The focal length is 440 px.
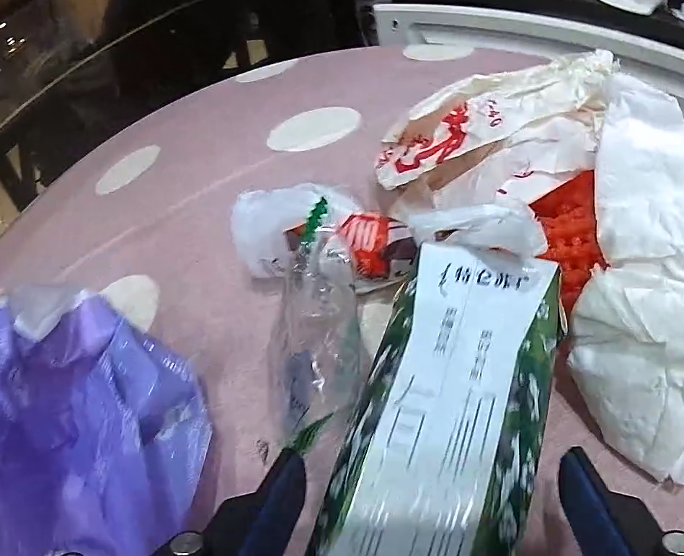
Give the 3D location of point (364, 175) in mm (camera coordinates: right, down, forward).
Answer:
(12, -61, 261)

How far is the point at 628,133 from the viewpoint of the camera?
10.5 cm

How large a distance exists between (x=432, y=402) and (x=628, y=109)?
10.3 cm

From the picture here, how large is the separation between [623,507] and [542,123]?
0.467ft

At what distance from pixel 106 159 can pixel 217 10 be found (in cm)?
83.0

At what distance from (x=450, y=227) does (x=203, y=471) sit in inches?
4.97

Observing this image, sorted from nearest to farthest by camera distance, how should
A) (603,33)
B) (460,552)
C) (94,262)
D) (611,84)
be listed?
(460,552)
(611,84)
(94,262)
(603,33)

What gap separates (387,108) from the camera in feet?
1.05

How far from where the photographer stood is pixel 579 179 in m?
0.14

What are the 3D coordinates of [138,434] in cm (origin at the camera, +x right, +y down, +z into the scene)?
(-7.6, 5.2, 14.1)

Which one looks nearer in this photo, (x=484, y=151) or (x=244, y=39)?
(x=484, y=151)

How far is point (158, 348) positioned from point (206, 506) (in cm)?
6.7

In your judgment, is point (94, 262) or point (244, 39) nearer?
point (94, 262)

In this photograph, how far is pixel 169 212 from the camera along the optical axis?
0.949 feet

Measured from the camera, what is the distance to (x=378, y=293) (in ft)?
0.61

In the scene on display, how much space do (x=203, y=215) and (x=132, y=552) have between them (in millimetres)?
207

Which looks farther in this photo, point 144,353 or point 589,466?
point 144,353

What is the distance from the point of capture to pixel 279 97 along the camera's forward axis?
384 mm

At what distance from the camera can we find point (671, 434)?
10.0 centimetres

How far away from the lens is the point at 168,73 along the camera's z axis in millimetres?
1005

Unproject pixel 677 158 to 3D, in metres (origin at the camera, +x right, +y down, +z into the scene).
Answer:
(0.092, -0.039, 0.096)

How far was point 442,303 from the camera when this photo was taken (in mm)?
119

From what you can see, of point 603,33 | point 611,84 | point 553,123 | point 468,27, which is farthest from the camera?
point 468,27
